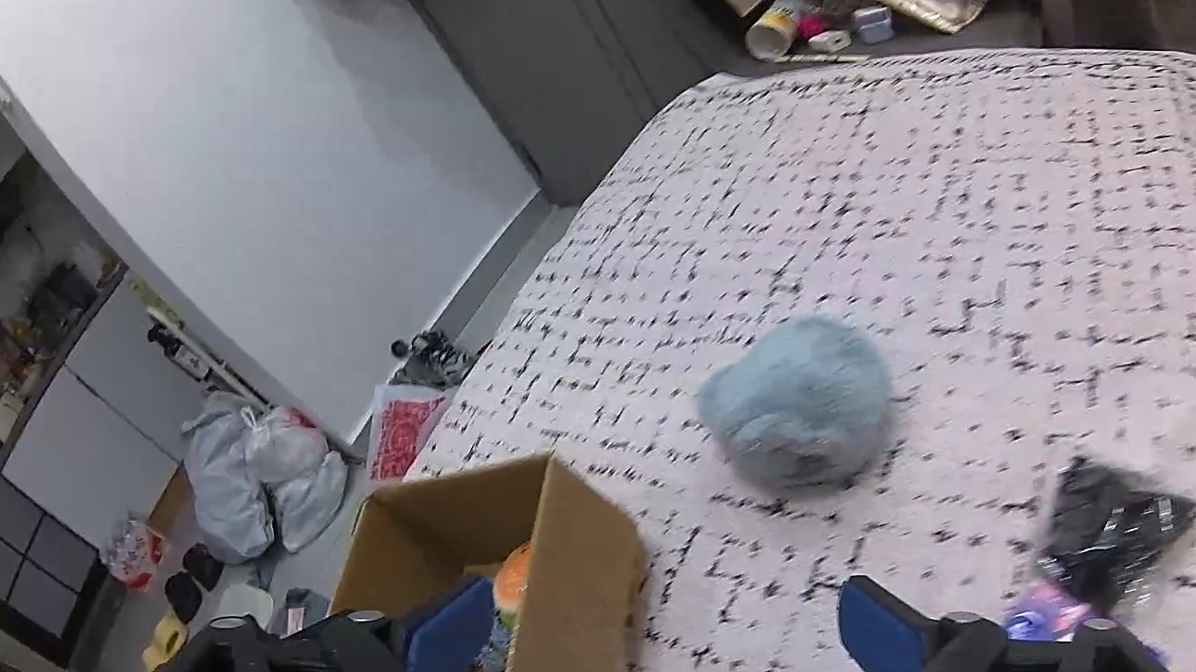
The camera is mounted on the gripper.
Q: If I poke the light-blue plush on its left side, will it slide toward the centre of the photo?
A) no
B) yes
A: A
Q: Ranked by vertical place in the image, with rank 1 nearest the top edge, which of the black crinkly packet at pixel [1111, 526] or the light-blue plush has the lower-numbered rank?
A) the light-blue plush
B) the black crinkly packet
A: A
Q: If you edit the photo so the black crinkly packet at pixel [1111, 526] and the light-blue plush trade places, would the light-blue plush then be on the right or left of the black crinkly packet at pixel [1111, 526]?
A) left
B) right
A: B
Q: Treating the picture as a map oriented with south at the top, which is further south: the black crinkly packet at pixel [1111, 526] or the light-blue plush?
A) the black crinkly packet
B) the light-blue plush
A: B
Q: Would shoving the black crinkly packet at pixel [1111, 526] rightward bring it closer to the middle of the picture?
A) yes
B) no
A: B
